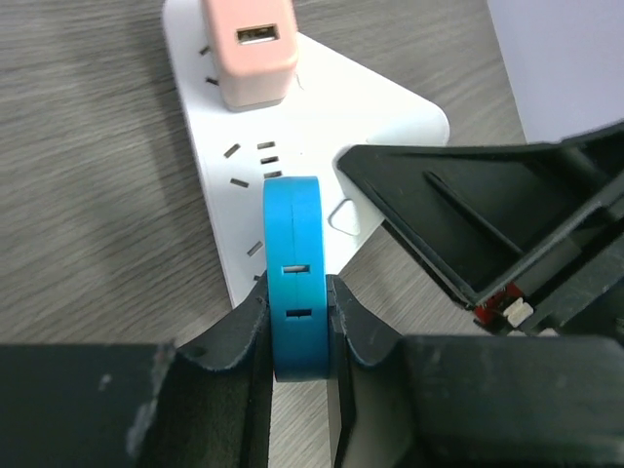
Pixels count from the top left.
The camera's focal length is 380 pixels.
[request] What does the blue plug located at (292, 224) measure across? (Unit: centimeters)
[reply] 1.7 centimetres
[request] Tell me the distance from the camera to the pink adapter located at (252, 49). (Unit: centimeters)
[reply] 11.4 centimetres
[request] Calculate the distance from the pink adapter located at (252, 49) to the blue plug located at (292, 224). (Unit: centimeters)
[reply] 5.4 centimetres
